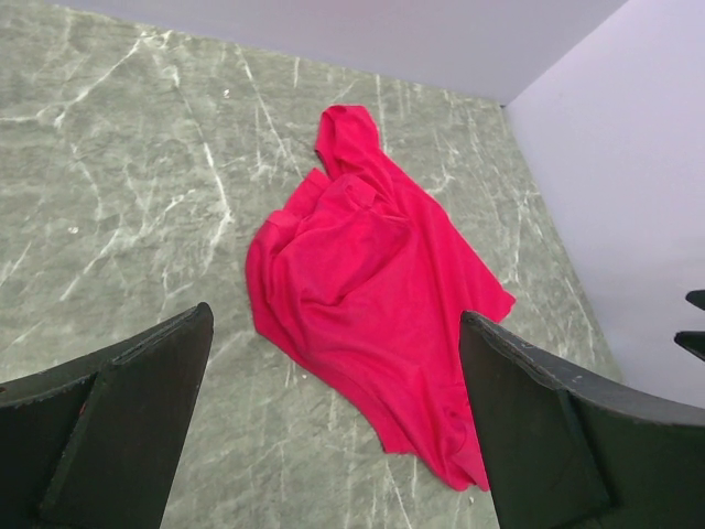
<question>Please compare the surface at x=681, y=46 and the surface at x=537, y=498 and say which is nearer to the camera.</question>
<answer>The surface at x=537, y=498</answer>
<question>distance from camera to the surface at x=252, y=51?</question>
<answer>58.7 cm</answer>
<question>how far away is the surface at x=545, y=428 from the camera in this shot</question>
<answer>8.3 cm</answer>
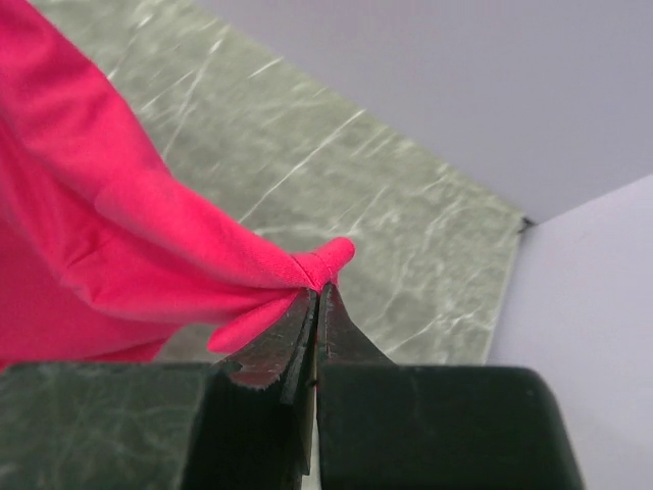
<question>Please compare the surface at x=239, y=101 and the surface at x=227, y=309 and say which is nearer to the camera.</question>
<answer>The surface at x=227, y=309</answer>
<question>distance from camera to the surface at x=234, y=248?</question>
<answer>16.4 cm</answer>
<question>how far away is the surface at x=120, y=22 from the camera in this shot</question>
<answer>55.3 cm</answer>
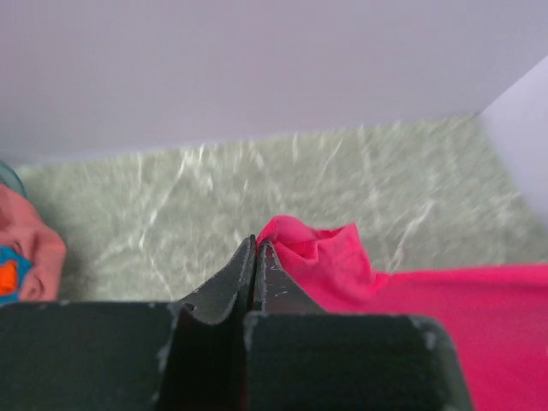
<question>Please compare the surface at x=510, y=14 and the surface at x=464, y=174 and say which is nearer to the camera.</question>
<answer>The surface at x=510, y=14</answer>
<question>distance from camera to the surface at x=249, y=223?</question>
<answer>54.4 cm</answer>
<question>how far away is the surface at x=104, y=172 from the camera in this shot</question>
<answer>51.9 cm</answer>
